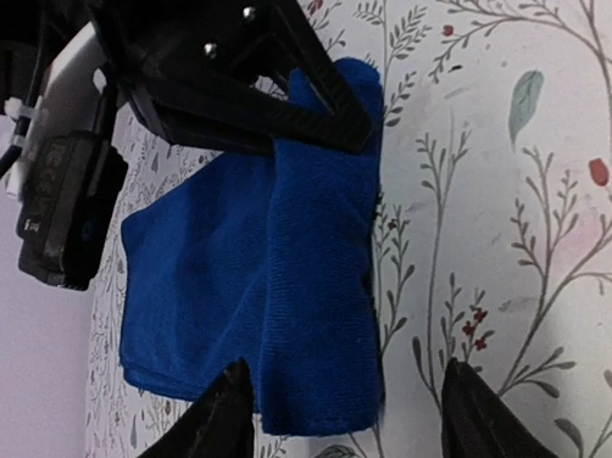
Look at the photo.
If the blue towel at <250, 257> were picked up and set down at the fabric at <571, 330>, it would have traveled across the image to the right.
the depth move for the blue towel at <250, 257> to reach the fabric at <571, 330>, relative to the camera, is closer
